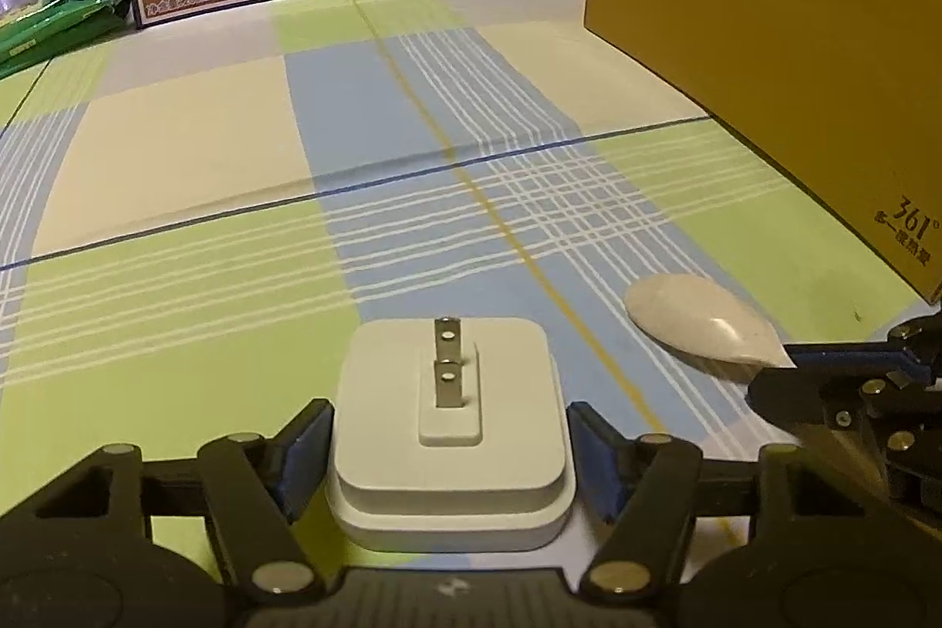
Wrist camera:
- In the camera image, which way should you not move to go from the green packet at pixel (72, 14) toward the white plug adapter, left or right?
- Left.
- Cropping away the half of the image without the brown cardboard box at pixel (921, 115), which half would be kept, left or right?
- Right.
- Viewing this photo the right way up, on which side of the white plug adapter does the green packet at pixel (72, 14) appear: right or left?
- Left.
